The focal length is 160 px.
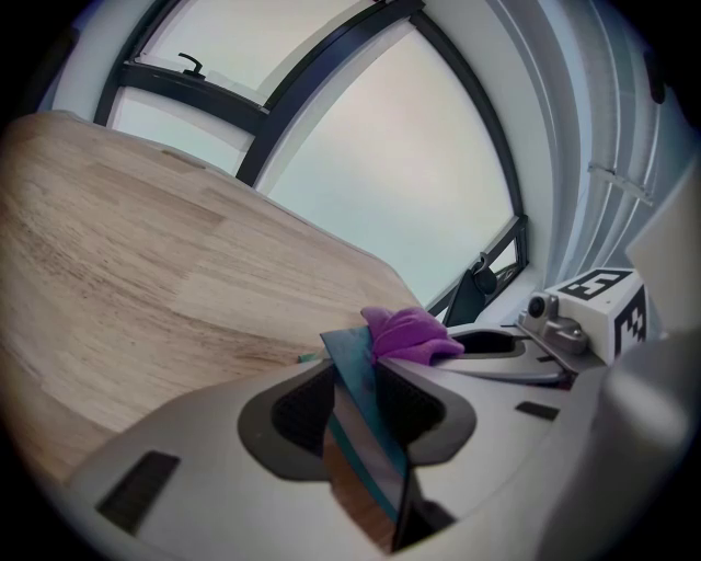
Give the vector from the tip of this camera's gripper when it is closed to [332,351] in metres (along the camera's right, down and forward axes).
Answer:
(-0.021, -0.002, 0.002)

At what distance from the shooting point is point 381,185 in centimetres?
72.3

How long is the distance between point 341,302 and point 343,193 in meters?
0.658

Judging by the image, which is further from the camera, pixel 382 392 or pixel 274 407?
pixel 382 392

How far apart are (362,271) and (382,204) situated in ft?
1.874

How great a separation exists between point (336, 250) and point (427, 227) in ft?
2.591

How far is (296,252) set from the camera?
23.9 cm

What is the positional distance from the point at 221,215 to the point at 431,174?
0.917 metres

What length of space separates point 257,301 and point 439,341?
0.481 ft

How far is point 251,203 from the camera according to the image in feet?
0.846

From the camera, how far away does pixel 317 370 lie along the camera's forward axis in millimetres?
90

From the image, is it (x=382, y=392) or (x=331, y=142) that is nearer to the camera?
(x=382, y=392)

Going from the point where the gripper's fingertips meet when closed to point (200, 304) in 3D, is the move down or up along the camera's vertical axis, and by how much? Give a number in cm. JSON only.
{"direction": "up", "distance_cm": 3.5}

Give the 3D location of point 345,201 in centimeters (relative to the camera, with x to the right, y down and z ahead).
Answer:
(-2.7, -37.1, 74.0)

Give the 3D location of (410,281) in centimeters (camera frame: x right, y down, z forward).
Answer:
(43.9, 1.5, 118.9)

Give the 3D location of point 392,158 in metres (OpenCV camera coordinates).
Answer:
(0.190, -0.555, 0.647)

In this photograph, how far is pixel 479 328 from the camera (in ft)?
0.417

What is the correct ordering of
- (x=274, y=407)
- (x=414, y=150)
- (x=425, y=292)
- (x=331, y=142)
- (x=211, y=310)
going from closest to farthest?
(x=274, y=407), (x=211, y=310), (x=331, y=142), (x=414, y=150), (x=425, y=292)

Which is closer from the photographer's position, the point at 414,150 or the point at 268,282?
the point at 268,282

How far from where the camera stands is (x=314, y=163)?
607 millimetres

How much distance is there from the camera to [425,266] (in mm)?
1126

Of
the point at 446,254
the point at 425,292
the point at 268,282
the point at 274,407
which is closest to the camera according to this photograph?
the point at 274,407

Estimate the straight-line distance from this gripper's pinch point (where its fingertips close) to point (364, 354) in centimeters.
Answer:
1.2

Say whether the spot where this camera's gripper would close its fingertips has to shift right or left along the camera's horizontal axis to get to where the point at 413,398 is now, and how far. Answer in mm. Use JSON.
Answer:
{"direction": "right", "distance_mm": 25}

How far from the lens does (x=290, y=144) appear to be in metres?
0.535

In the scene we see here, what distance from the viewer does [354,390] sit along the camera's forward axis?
0.328 feet

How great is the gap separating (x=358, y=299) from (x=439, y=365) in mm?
174
